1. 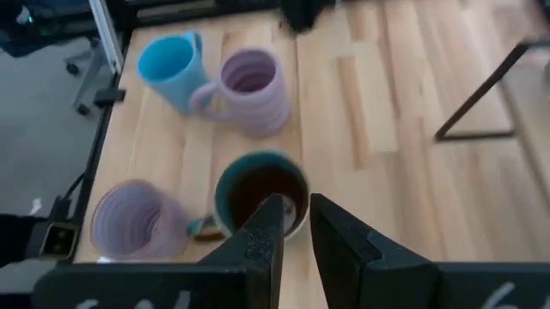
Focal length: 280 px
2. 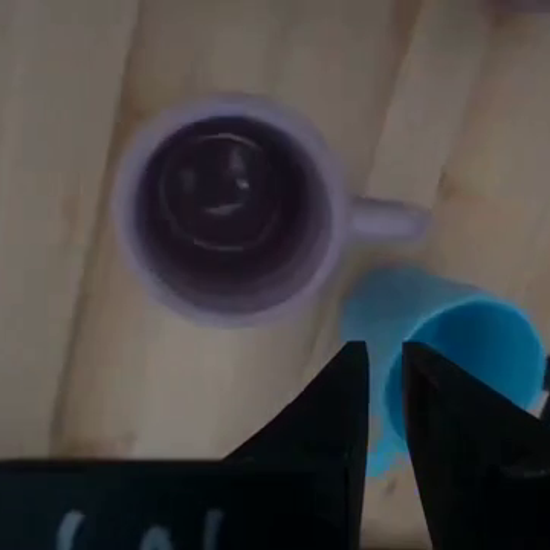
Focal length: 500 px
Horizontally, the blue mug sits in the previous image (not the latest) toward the left.
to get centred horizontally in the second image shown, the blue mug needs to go left.
